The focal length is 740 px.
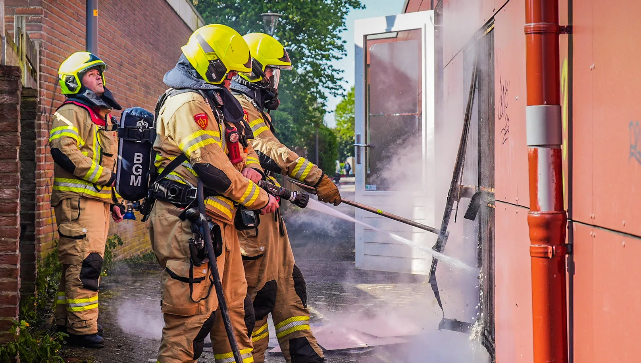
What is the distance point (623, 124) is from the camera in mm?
2163

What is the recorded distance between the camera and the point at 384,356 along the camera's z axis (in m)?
5.57

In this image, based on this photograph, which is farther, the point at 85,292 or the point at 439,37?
the point at 439,37

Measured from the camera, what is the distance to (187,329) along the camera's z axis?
413 cm

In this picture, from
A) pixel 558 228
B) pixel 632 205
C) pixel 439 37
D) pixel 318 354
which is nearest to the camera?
pixel 632 205

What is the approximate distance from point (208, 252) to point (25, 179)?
10.6ft

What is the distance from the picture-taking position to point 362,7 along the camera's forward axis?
24.7m

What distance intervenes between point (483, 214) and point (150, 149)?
7.27 ft

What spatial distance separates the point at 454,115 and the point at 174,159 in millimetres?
2795

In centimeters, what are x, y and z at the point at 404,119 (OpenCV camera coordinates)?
(109, -80, 966)

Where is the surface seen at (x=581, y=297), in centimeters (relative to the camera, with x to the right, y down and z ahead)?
(92, 41, 259)

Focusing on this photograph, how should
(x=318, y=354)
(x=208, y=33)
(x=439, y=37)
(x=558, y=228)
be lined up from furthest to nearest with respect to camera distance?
(x=439, y=37) > (x=318, y=354) > (x=208, y=33) > (x=558, y=228)

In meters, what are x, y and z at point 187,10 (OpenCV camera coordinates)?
(-3.06, -3.95, 17.20)

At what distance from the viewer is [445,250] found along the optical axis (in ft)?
20.2

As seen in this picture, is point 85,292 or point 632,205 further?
point 85,292

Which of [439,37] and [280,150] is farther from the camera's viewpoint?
[439,37]

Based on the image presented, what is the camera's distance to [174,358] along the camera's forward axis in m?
4.12

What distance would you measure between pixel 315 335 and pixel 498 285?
2.57 meters

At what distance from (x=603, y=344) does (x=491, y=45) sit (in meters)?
2.62

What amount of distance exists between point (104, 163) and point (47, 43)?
101 inches

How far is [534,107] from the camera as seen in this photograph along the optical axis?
2.69m

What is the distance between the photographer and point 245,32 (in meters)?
23.2

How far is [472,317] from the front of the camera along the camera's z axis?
204 inches
